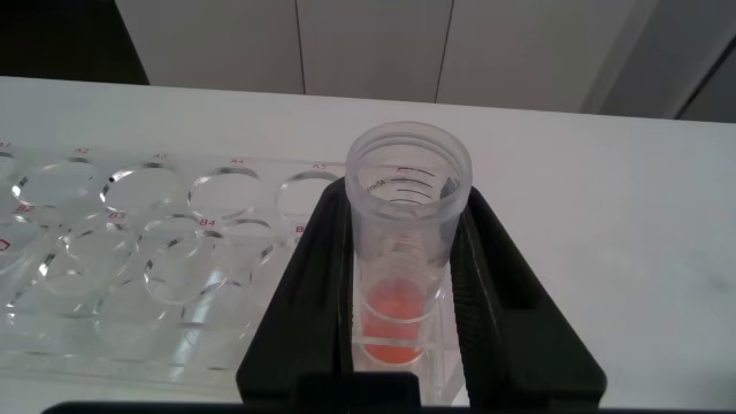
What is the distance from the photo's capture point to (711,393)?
0.162m

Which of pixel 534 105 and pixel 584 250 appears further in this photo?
pixel 534 105

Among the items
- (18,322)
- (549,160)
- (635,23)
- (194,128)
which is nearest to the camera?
(18,322)

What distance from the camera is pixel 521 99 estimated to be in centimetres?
88.6

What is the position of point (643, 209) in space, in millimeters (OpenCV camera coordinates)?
(180, 3, 235)

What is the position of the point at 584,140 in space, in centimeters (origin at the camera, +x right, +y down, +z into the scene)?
(17.0, -4.9, 28.1)

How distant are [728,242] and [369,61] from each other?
94.0cm

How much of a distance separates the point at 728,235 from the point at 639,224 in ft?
0.165

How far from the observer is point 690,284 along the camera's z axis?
19.9 cm

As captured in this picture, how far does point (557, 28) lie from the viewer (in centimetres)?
75.5

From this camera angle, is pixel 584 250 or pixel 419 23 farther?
pixel 419 23

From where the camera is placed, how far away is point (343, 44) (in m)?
1.019

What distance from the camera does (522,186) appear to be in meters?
0.248

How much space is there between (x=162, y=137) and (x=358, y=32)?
82.7 cm

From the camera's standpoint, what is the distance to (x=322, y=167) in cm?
25.6

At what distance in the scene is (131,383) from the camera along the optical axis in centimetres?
16.2

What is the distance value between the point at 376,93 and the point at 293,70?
24.8 centimetres
